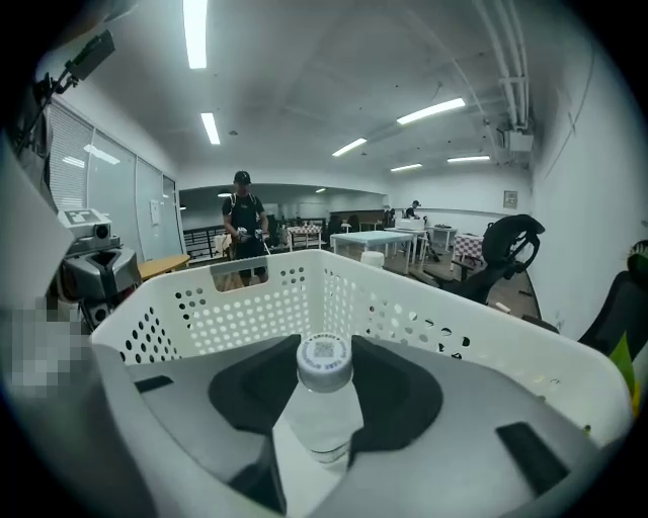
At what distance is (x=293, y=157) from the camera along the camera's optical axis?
4477 millimetres

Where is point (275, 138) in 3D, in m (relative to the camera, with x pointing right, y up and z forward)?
(-1.513, 3.710, 3.840)

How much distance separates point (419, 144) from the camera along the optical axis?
3.731 m

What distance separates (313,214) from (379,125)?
3.906 metres

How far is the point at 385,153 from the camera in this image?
4708mm

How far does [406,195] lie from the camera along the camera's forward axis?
6.007m

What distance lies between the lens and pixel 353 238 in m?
2.174

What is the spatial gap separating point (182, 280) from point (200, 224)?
6875mm

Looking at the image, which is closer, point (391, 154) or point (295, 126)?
point (295, 126)

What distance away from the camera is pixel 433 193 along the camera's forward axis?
16.503 ft

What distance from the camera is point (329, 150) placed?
4773 mm

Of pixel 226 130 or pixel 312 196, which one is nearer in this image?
pixel 226 130

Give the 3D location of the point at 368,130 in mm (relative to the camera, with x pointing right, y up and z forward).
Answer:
(1196, 3657, 3483)

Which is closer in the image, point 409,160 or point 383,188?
point 409,160

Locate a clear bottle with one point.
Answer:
(321,416)

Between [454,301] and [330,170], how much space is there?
19.843 feet

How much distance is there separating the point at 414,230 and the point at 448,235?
8.842 feet

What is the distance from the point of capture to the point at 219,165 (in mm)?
3618
